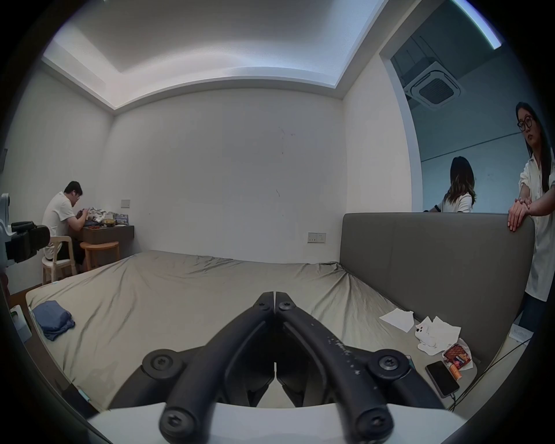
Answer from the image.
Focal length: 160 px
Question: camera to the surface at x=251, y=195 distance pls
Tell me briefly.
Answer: About 1.47 m.

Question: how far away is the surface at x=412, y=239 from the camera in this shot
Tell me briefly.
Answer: Estimated at 0.62 m.

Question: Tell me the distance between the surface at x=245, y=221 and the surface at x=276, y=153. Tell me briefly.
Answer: Roughly 0.70 m.

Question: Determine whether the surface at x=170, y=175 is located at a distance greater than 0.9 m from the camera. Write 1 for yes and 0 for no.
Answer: 1

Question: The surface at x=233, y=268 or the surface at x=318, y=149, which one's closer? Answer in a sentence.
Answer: Pretty sure it's the surface at x=233, y=268.

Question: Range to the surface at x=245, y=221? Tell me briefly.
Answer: Estimated at 1.47 m.

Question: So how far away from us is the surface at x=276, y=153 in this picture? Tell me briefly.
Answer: Depth: 1.46 m.

